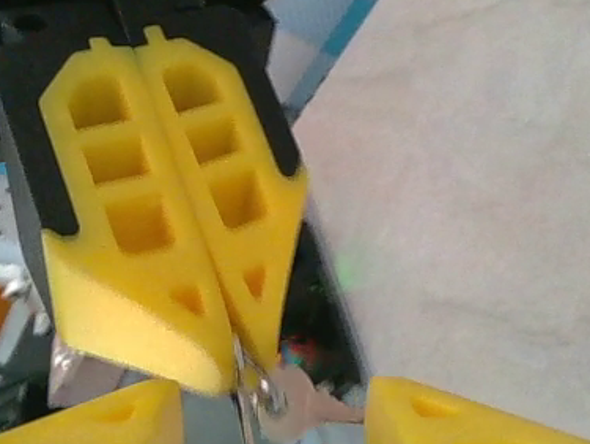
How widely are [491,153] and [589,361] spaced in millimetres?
167

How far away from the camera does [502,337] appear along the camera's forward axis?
0.42 metres

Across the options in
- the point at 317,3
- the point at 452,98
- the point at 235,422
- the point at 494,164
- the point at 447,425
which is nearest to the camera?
the point at 447,425

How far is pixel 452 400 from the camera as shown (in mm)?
84

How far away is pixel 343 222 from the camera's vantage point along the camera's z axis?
23.83 inches

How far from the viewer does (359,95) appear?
642 mm

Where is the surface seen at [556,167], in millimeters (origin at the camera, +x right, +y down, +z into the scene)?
(173, -36, 417)

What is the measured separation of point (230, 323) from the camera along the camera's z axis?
0.11 m

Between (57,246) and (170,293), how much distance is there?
0.065 ft

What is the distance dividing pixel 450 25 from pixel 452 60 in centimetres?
3.7

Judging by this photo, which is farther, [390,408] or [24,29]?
[24,29]

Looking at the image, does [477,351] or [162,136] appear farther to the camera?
[477,351]

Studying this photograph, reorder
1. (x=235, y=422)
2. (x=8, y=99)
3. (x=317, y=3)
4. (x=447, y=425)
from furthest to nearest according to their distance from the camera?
(x=317, y=3), (x=235, y=422), (x=8, y=99), (x=447, y=425)

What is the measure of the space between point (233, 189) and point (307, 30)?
674 millimetres

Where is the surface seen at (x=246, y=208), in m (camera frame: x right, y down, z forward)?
(-0.010, -0.003, 0.120)

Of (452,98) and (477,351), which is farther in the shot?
(452,98)

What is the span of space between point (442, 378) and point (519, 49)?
9.91 inches

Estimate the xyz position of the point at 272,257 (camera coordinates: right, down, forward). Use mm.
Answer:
(-4, 6, 112)

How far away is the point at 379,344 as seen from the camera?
1.688 feet

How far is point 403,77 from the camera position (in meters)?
0.58

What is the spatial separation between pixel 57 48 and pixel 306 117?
0.63 m

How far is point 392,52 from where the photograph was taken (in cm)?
61.2

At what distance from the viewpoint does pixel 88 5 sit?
0.12 meters
